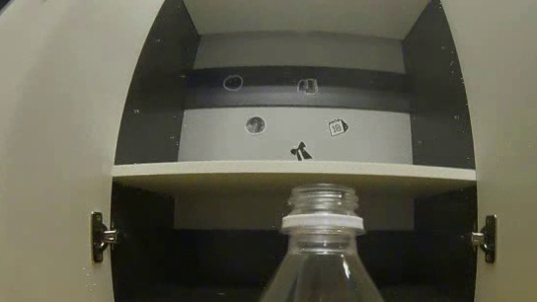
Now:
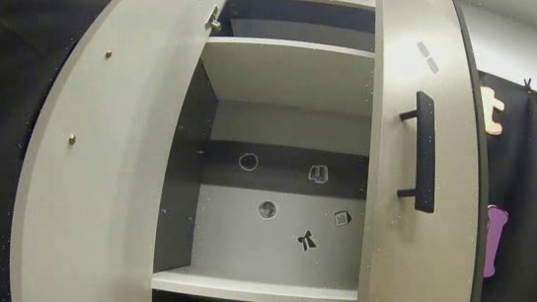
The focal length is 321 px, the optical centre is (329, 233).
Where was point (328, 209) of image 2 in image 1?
[321, 119]
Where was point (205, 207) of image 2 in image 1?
[189, 129]
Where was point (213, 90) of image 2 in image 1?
[193, 23]
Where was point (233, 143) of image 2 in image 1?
[216, 69]
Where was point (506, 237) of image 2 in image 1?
hidden
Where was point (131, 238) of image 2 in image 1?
[92, 104]
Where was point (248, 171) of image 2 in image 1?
[233, 91]
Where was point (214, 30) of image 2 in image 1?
out of view
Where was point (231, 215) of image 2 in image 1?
[216, 133]
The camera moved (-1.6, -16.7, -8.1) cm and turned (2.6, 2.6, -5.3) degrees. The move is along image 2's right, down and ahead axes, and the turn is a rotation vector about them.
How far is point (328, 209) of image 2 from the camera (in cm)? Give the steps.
In image 1: (321, 119)
Lens distortion: too large to triangulate
Depth ≈ 68.2 cm
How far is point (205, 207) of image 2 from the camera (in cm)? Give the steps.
In image 1: (189, 129)
Lens distortion: too large to triangulate
Depth ≈ 64.1 cm
